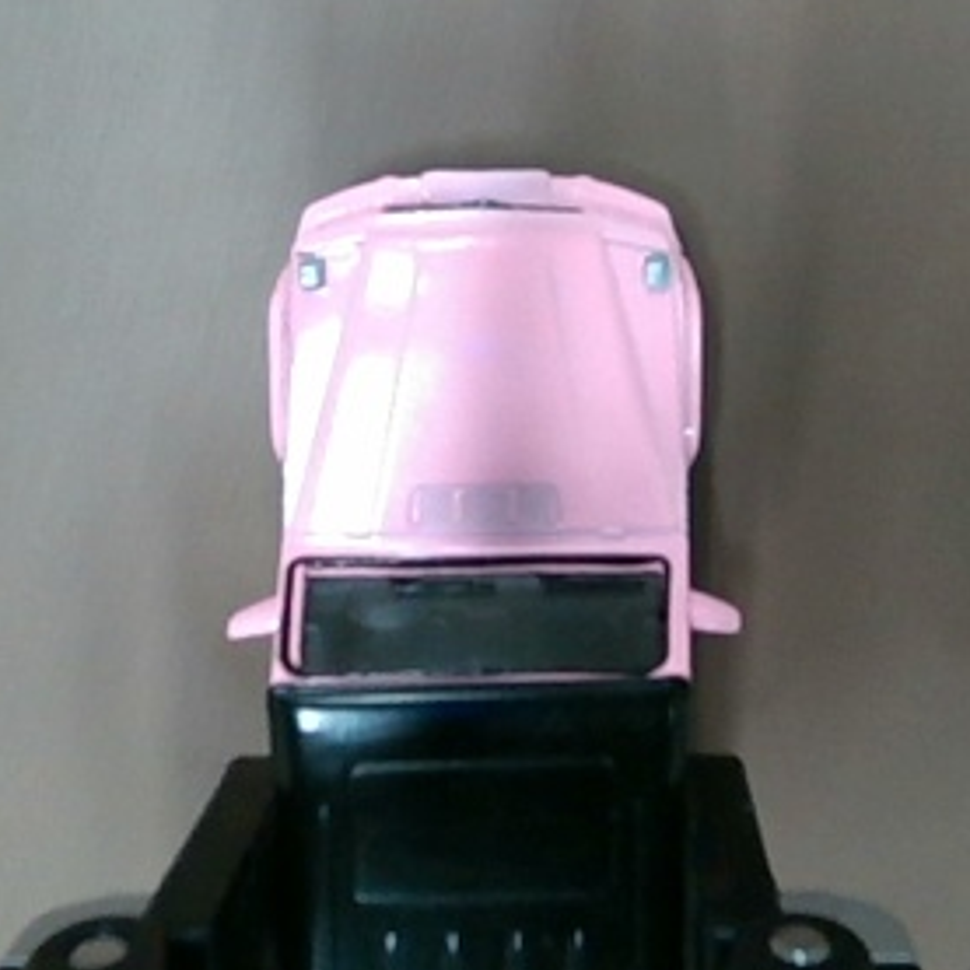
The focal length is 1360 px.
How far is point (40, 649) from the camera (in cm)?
18.2
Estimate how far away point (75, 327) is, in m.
0.18
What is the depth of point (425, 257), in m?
0.15
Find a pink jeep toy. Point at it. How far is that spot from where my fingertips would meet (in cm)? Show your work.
Where the fingertips would meet: pixel (482, 826), depth ≈ 16.4 cm
Pink jeep toy: pixel (481, 330), depth ≈ 15.0 cm
Forward = object depth - fingertip depth = 15.0 - 16.4 = -1.4 cm
Right of the fingertips ≈ 0.1 cm
Down from the fingertips ≈ -6.0 cm
Total distance = √(forward² + right² + down²) = √((-1.4)² + 0.1² + (-6.0)²) = 6.2 cm
